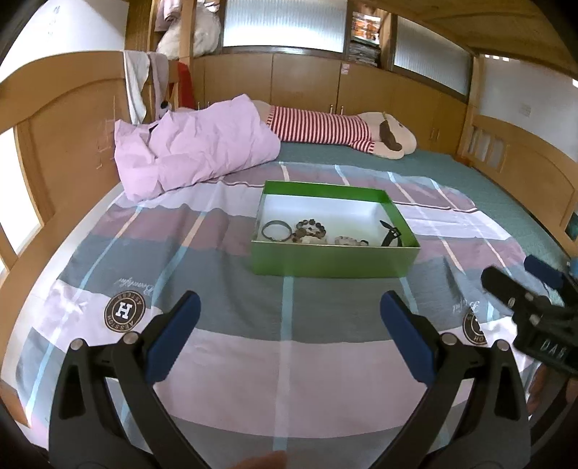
Let me know the depth of pixel (345, 390). 0.208 m
Which has the larger depth value, pixel (337, 400) or pixel (204, 271)? Pixel (204, 271)
How long would a straight line from pixel (261, 306) to pixel (204, 271) be? 0.115 m
